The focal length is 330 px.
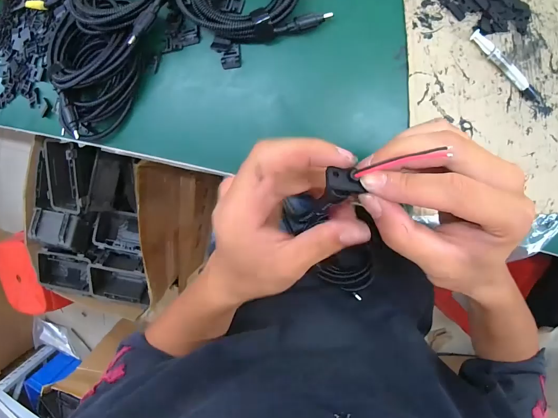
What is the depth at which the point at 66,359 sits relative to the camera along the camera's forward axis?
4.856 ft

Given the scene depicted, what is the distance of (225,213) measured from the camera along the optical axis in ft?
0.58

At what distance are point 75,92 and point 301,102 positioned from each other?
293 millimetres

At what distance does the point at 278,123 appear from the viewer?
0.33 metres

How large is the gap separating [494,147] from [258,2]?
1.027 ft

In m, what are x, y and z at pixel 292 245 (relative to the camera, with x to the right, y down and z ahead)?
(0.008, 0.022, 0.188)

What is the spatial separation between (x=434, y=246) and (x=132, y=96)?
34.7 cm

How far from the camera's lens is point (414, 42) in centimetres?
29.7

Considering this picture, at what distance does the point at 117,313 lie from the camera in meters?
1.37

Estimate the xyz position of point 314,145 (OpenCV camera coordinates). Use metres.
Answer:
(0.017, -0.031, 0.159)

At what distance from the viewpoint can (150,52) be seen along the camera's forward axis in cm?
32.9

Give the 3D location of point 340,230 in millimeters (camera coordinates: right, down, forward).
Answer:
(32, 11, 164)

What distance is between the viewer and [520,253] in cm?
32.4

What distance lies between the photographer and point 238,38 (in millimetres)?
308

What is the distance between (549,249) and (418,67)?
0.971 feet

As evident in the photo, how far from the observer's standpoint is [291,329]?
0.39 m
